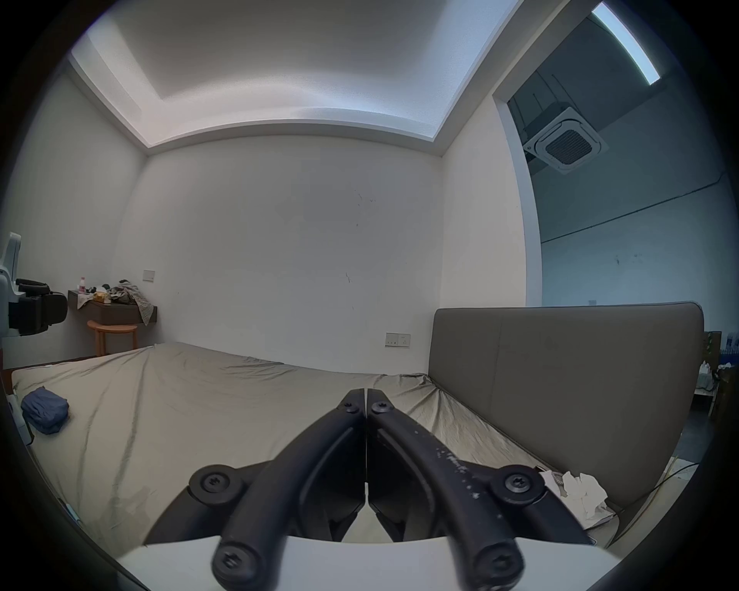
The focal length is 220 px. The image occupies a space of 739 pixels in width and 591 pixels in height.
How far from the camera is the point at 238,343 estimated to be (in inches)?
54.41

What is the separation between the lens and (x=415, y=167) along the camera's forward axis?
164.2cm

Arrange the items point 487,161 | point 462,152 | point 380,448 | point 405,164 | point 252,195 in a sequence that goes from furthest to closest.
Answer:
point 405,164
point 252,195
point 462,152
point 487,161
point 380,448

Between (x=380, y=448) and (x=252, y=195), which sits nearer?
(x=380, y=448)

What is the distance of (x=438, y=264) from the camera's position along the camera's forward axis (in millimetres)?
1603

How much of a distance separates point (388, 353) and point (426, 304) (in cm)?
45.1

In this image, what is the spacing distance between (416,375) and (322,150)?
6.383 feet

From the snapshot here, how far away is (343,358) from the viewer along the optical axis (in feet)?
4.835

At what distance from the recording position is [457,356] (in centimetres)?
110.4

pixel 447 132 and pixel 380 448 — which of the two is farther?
pixel 447 132

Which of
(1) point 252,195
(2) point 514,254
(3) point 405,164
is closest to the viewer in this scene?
(2) point 514,254

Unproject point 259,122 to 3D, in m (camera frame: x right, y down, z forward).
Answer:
(-0.953, -1.502, 1.337)

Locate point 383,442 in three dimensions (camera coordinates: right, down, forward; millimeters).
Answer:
(5, 55, 71)

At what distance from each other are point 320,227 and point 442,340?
45.07 inches

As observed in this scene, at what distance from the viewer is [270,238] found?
1453mm

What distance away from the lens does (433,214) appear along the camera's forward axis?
1.629 meters

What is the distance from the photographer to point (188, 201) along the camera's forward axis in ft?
4.470

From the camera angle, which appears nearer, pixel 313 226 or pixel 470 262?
pixel 470 262

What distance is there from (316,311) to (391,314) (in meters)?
0.522

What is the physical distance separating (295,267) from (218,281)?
624mm

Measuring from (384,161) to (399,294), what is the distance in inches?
44.55

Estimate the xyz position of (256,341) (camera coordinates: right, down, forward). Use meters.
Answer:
(-0.808, 0.319, 1.401)

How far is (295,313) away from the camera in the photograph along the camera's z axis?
1.450 metres
